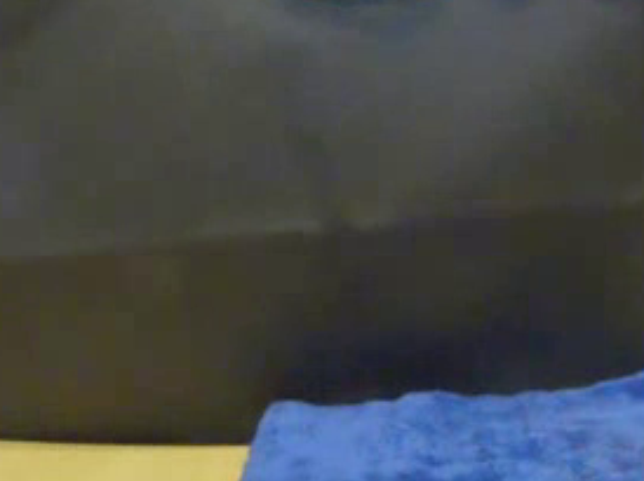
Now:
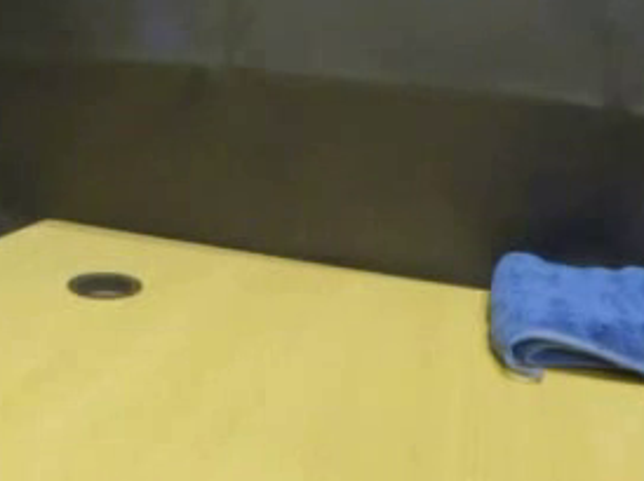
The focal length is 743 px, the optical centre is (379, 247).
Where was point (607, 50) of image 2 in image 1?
[313, 158]
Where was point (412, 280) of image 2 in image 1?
[181, 448]
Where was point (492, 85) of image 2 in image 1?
[195, 224]
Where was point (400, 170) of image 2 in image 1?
[128, 332]
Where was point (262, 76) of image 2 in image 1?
out of view
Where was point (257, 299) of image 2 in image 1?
out of view
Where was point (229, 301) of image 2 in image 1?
out of view
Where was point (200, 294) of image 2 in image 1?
out of view
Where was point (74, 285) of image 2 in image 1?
out of view
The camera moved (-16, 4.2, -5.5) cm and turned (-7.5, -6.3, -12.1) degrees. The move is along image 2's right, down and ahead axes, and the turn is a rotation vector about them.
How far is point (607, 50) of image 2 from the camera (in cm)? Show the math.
Same point in image 1: (313, 158)
Lens distortion: too large to triangulate
Depth by eye ≈ 59.6 cm
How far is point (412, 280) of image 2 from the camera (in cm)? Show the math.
Same point in image 1: (181, 448)
Lens distortion: too large to triangulate
Depth by eye ≈ 69.1 cm
